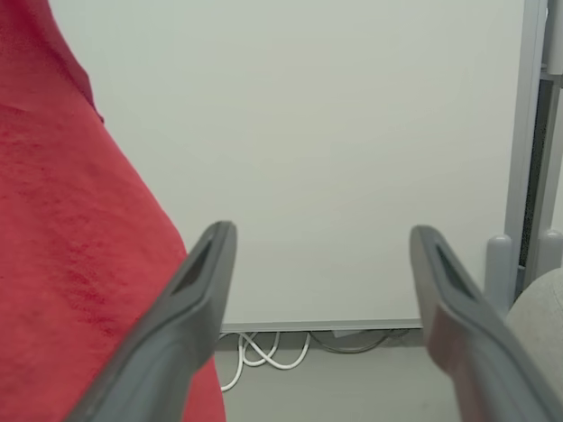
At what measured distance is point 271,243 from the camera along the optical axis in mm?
742

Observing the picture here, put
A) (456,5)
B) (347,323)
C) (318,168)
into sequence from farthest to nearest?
(347,323), (318,168), (456,5)

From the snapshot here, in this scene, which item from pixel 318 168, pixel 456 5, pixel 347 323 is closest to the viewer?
pixel 456 5

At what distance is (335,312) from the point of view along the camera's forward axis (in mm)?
781

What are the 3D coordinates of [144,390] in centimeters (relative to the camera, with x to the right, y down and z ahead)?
(-2.1, 2.8, 6.9)

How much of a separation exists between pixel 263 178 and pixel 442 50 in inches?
12.62

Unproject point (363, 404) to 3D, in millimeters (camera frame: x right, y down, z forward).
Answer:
(134, 319, 711)

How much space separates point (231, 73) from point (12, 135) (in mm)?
520

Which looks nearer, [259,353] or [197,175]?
[197,175]

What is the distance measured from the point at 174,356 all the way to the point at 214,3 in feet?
2.029

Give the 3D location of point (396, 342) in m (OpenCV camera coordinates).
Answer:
(0.222, 0.255, 0.833)

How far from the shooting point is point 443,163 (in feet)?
2.113

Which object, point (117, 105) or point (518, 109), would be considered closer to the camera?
point (518, 109)

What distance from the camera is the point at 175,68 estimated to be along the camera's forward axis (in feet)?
2.141

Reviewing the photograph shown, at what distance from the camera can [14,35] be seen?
0.150 m

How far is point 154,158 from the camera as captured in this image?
712mm

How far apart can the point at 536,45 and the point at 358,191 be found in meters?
0.320

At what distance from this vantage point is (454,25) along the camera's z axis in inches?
22.41

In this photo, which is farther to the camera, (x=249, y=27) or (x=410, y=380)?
(x=410, y=380)

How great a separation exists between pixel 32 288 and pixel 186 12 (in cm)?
55.6

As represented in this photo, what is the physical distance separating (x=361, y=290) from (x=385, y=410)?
196 millimetres

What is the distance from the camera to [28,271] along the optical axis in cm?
15.2

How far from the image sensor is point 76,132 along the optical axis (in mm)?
160
